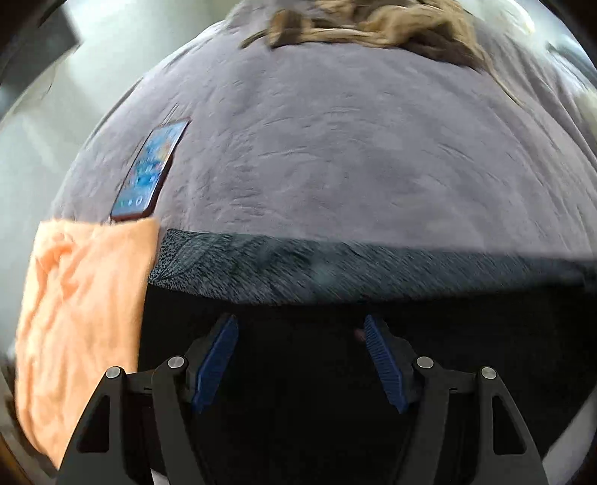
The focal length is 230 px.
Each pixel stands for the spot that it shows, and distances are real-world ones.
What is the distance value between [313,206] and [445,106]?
25.3 centimetres

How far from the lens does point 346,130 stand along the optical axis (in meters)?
0.19

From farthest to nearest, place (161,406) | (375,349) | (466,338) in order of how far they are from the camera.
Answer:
(466,338) > (375,349) > (161,406)

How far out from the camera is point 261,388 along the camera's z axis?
0.12 m

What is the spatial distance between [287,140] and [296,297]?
132 mm

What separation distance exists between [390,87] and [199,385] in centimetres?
33.3

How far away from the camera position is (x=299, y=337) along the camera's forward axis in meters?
0.13

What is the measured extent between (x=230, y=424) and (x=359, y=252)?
14.4cm

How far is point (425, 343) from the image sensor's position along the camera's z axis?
0.12m

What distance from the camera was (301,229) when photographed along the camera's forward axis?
0.502ft

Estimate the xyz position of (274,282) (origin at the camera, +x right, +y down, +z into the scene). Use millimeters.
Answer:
(-16, 26, 149)

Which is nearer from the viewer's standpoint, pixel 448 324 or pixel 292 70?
pixel 448 324

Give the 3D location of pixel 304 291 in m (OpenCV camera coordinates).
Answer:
(0.004, 0.030, 0.140)

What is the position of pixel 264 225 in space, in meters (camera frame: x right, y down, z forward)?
(-0.023, -0.012, 0.157)

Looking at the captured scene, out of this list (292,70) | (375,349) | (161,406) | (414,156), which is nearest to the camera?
(161,406)

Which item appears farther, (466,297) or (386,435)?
(466,297)

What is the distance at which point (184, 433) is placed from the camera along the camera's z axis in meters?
0.04

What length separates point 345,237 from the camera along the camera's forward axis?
0.15 meters

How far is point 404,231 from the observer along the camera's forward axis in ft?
0.49

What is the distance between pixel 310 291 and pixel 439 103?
292 mm

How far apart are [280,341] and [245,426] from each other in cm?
6.5

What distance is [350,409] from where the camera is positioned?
11.3cm

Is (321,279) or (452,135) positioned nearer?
(321,279)
